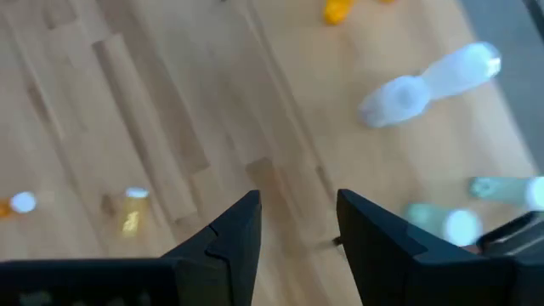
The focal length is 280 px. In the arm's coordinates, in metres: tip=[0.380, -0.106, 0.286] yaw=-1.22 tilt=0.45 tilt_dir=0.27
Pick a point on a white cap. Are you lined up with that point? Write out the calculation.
White cap: pixel (23, 200)
Spot straight below the gripper: (276, 184)
Error right in the picture ≈ -0.333 m
Error up in the picture ≈ -0.023 m
Picture right, in the arm's axes = (cos(yaw), sin(yaw)) = (cos(-1.22), sin(-1.22)) = (0.344, -0.939)
Picture up, in the arm's axes = (-sin(yaw), cos(yaw)) = (0.939, 0.344)
Move = error right · picture right + error up · picture up = -0.333 · (0.344, -0.939) + (-0.023) · (0.939, 0.344) = (-0.136, 0.305) m
New position = tip + move = (0.380, -0.106) + (-0.136, 0.305) = (0.244, 0.199) m
Distance to move = √((-0.136)² + 0.305²) = 0.334 m
Lined up (within 0.02 m)? 0.334 ≥ 0.02, so no
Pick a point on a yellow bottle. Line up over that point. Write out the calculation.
Yellow bottle: pixel (137, 195)
Spot straight below the gripper: (276, 184)
Error right in the picture ≈ -0.188 m
Error up in the picture ≈ -0.015 m
Picture right, in the arm's axes = (cos(yaw), sin(yaw)) = (cos(-1.22), sin(-1.22)) = (0.344, -0.939)
Picture up, in the arm's axes = (-sin(yaw), cos(yaw)) = (0.939, 0.344)
Move = error right · picture right + error up · picture up = -0.188 · (0.344, -0.939) + (-0.015) · (0.939, 0.344) = (-0.079, 0.171) m
New position = tip + move = (0.380, -0.106) + (-0.079, 0.171) = (0.301, 0.065) m
Distance to move = √((-0.079)² + 0.171²) = 0.188 m
Already lined up (within 0.02 m)? 0.188 ≥ 0.02, so no
